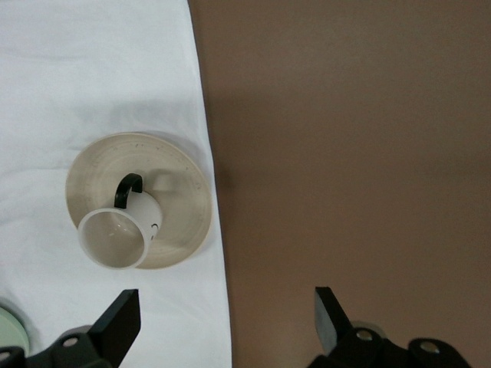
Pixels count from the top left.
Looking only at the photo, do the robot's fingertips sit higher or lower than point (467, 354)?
higher

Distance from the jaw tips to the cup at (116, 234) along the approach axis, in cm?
29.6 cm

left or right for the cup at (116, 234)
left

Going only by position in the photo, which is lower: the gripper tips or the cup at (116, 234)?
the gripper tips

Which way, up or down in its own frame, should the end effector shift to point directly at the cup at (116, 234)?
down

